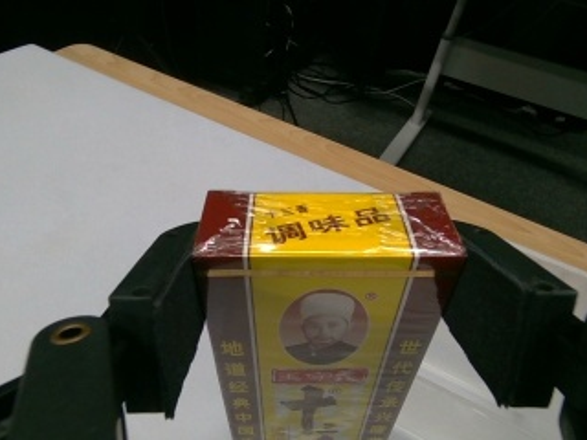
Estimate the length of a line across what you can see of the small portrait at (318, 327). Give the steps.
Real size ≈ 1.9 cm
Edges: (281, 327), (365, 327)
Size in pixels = 365 − 281 = 84 px
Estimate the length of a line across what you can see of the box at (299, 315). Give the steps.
Real size ≈ 5.0 cm
Edges: (207, 315), (438, 317)
Size in pixels = √((438 − 207)² + (317 − 315)²) = 231 px
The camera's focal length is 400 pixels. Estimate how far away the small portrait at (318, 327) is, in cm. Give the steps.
Depth = focal length × real size / size in pixels = 400 × 1.9 / 84 = 9.0 cm
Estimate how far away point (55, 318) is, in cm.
26.5
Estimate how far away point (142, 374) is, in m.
0.065
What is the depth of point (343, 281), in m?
0.078
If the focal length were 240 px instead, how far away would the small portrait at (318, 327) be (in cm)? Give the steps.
Depth = focal length × real size / size in pixels = 240 × 1.9 / 84 = 5.4 cm
